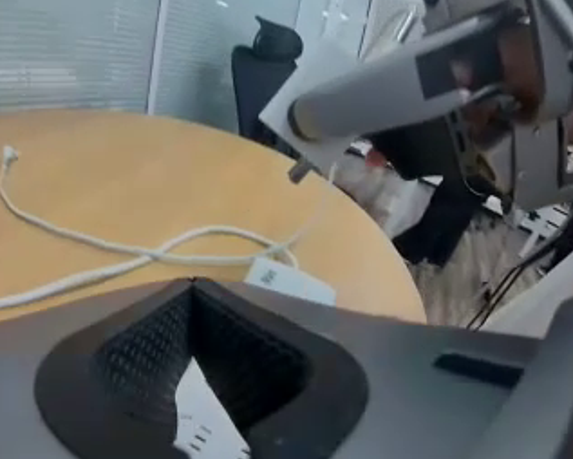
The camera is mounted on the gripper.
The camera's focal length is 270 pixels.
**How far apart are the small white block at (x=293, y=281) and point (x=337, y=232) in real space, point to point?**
Looks like 188 millimetres.

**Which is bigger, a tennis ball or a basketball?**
A basketball

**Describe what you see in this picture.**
A round-edged wooden table with a white cable on it stands in an office-like room, with a robot arm at the upper right, a black chair behind the table and dark gripper parts in the foreground.

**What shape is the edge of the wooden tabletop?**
Curved and rounded

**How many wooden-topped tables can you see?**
I can see one wooden-topped table.

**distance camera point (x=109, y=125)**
The camera is 551 millimetres from point (x=109, y=125).

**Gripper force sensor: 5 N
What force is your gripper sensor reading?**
My gripper force sensor reads 5 N.

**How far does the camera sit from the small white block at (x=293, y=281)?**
It's about 296 millimetres away.

